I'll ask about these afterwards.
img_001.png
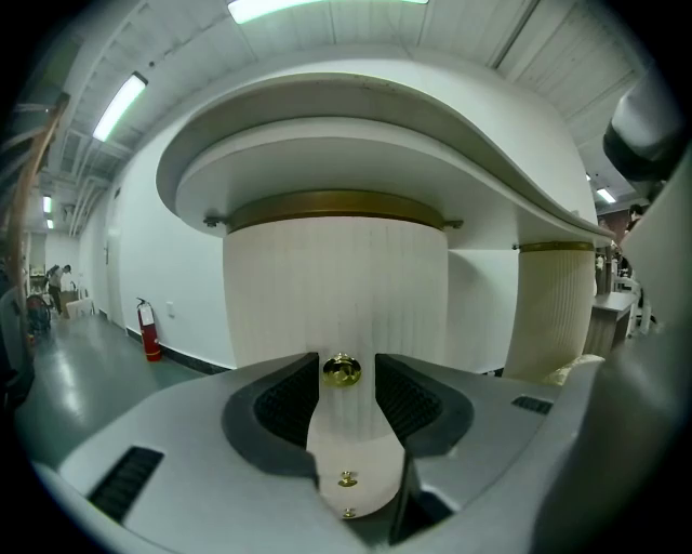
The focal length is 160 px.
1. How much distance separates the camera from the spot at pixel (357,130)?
7.4 centimeters.
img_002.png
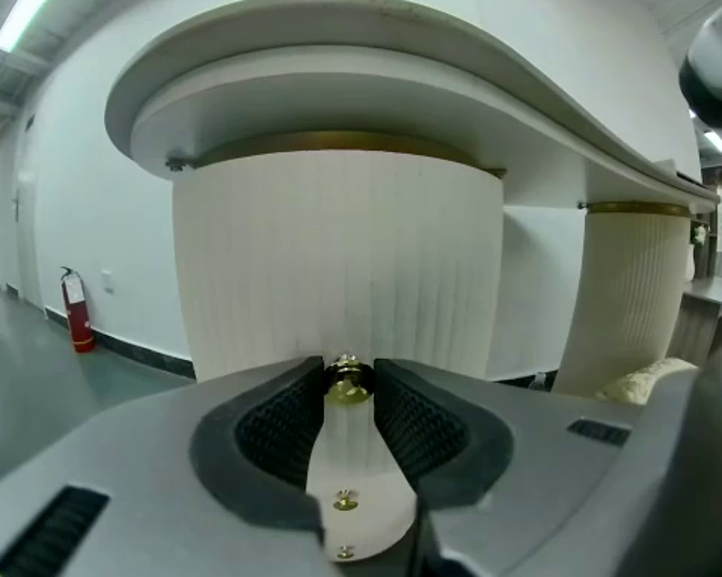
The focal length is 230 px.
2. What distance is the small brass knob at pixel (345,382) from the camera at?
11.1 centimeters.
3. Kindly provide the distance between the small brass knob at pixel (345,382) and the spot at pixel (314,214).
8.4 centimeters.
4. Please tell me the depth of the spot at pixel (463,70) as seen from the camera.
8.2 centimeters.
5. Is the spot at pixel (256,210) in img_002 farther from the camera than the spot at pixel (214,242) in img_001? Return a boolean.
False
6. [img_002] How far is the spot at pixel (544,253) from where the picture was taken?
66.3 centimeters.
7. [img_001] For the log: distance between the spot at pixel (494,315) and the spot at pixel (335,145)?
93.2 centimeters.
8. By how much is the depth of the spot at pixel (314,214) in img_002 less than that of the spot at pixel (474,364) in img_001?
52.5 centimeters.
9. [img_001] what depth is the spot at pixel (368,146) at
10.0 centimeters.
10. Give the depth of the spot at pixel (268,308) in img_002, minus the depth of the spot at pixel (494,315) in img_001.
-50.2 centimeters.
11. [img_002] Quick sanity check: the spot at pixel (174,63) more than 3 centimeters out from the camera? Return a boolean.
True
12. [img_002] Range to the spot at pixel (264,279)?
11.5 centimeters.
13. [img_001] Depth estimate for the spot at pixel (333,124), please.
7.2 centimeters.
